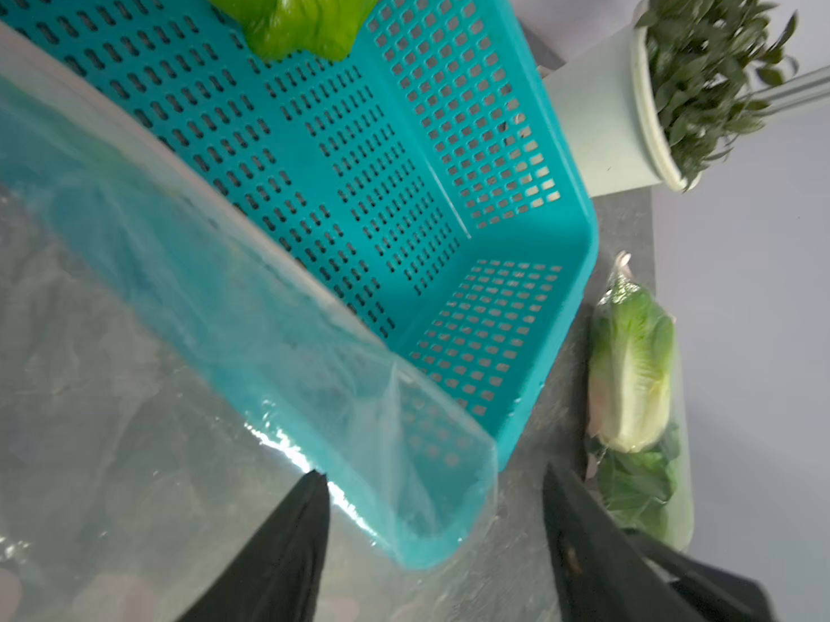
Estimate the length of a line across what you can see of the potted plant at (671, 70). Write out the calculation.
True span ≈ 13.0 cm
Endpoints: (624, 29), (743, 133)
Span in pixels = √((743 - 624)² + (133 - 29)²) = 158 px
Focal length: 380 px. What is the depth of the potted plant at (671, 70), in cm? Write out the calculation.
Depth = focal length × true span / span in pixels = 380 × 13.0 / 158 = 31.3 cm
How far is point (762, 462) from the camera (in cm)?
57.8
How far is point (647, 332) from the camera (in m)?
0.452
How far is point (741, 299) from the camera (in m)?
0.620
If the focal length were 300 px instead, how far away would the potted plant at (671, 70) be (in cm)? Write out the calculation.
Depth = focal length × true span / span in pixels = 300 × 13.0 / 158 = 24.7 cm
